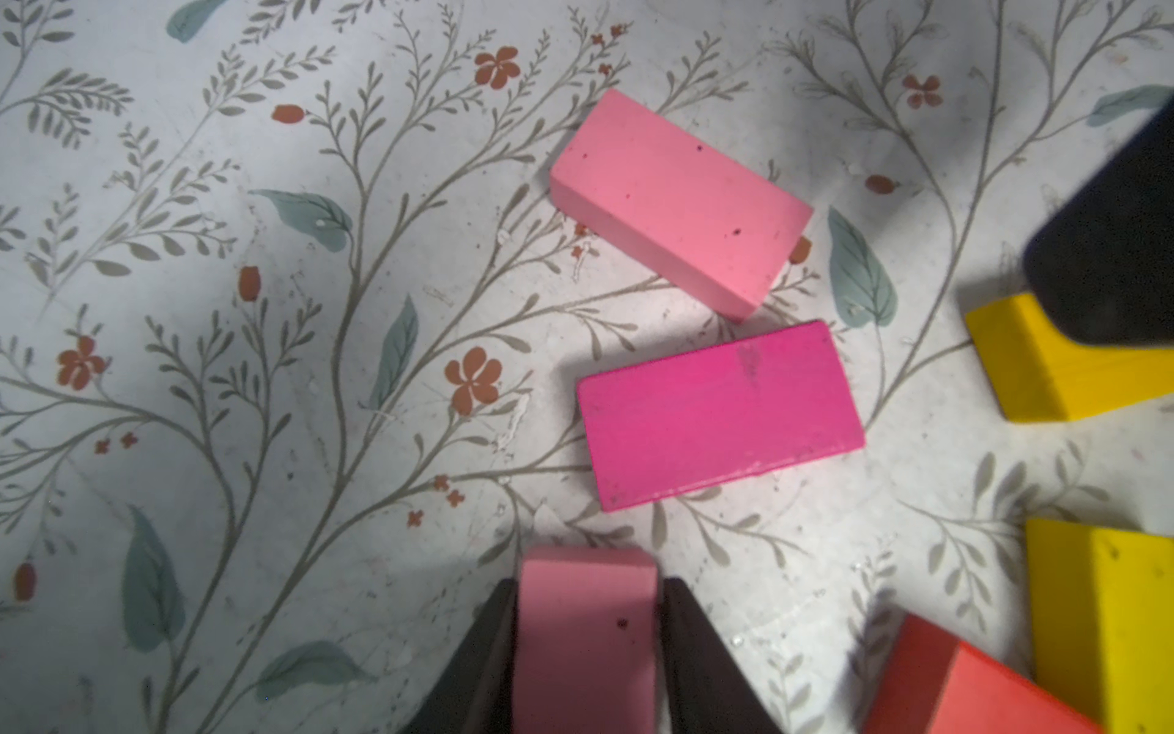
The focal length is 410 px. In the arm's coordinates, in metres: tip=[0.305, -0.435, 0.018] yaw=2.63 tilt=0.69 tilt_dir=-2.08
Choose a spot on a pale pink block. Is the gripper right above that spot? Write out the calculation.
Pale pink block: at (584, 659)
Spot straight below the gripper: (586, 598)
Error right in the picture ≈ 0.000 m
Error up in the picture ≈ -0.008 m
Picture right, in the arm's axes = (cos(yaw), sin(yaw)) = (cos(2.63), sin(2.63)) = (-0.872, 0.490)
Picture up, in the arm's axes = (-sin(yaw), cos(yaw)) = (-0.490, -0.872)
Move = error right * picture right + error up * picture up = 0.000 * (-0.872, 0.490) + (-0.008) * (-0.490, -0.872) = (0.004, 0.007) m
Target = tip + move = (0.305, -0.435) + (0.004, 0.007) = (0.309, -0.428) m
Length of the move = sqrt(0.004^2 + 0.007^2) = 0.008 m
Lined up (within 0.02 m)? 0.008 < 0.02, so yes
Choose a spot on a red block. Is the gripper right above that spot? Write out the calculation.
Red block: at (948, 689)
Spot straight below the gripper: (586, 598)
Error right in the picture ≈ 0.073 m
Error up in the picture ≈ -0.013 m
Picture right, in the arm's axes = (cos(yaw), sin(yaw)) = (cos(2.63), sin(2.63)) = (-0.872, 0.490)
Picture up, in the arm's axes = (-sin(yaw), cos(yaw)) = (-0.490, -0.872)
Move = error right * picture right + error up * picture up = 0.073 * (-0.872, 0.490) + (-0.013) * (-0.490, -0.872) = (-0.057, 0.047) m
Target = tip + move = (0.305, -0.435) + (-0.057, 0.047) = (0.248, -0.388) m
Length of the move = sqrt((-0.057)^2 + 0.047^2) = 0.074 m
Lined up (within 0.02 m)? 0.074 >= 0.02, so no
